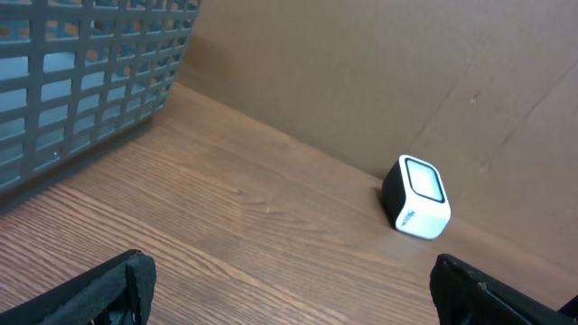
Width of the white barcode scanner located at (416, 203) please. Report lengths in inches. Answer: 5 in
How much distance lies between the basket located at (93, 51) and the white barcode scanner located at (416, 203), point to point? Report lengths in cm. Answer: 46 cm
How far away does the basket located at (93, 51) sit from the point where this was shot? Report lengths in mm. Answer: 240 mm
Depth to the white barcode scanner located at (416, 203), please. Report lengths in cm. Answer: 46 cm
